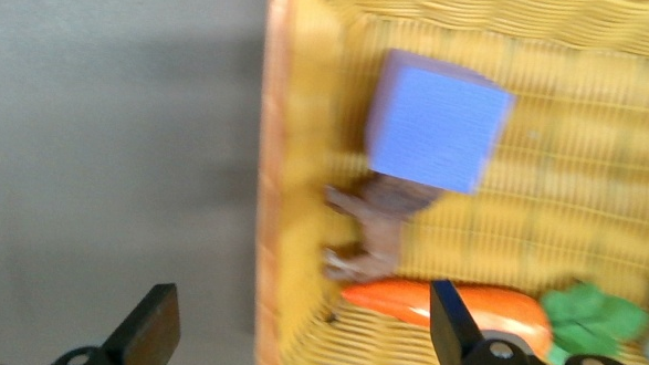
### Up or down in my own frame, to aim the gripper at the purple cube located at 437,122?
up

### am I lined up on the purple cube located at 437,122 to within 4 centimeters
no

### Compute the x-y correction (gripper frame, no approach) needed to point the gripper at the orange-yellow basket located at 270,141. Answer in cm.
left by 2.4 / up by 4.6

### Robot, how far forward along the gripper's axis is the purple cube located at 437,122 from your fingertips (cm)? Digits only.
7.0

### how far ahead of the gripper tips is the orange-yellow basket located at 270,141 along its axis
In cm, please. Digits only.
8.2

